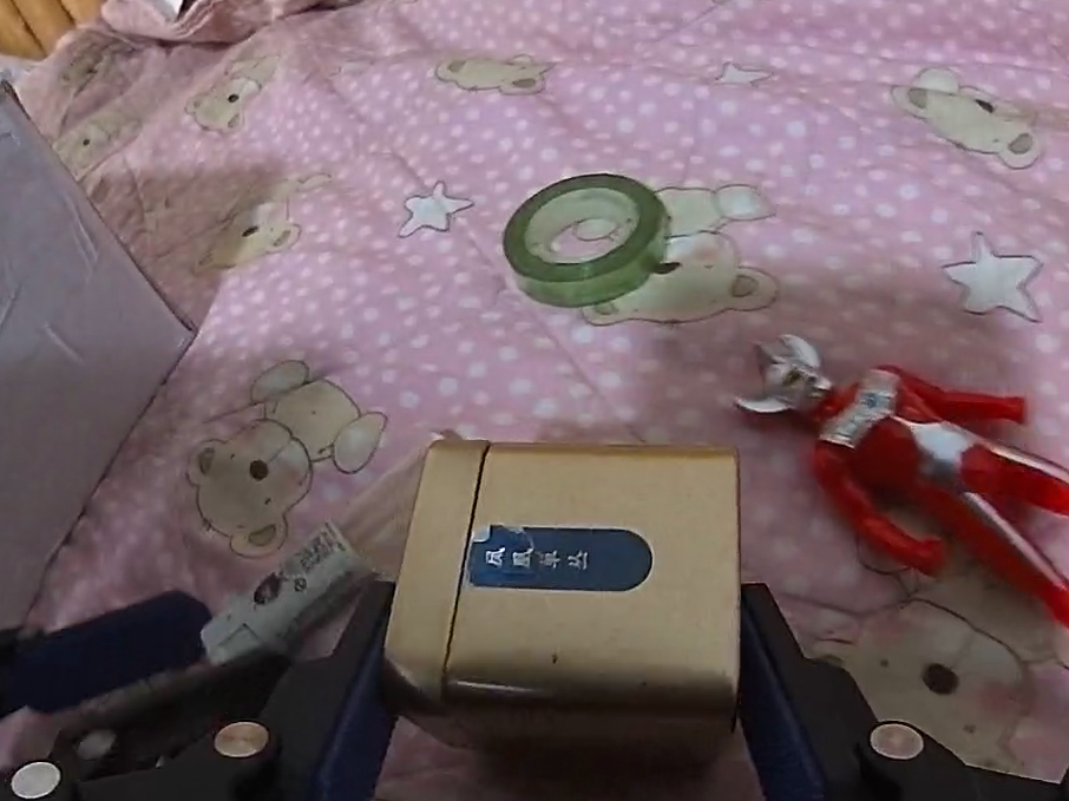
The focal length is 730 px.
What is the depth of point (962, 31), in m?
0.22
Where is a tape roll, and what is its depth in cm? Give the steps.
Location: (614, 201)
Edges: (516, 274), (662, 204)
Size in pixels = √((662 - 516)² + (274 - 204)²) = 162 px
True size ≈ 4.7 cm
Distance from the camera = focal length · true size / size in pixels = 730 · 4.7 / 162 = 21.2 cm
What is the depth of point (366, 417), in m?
0.20
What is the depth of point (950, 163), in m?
0.19
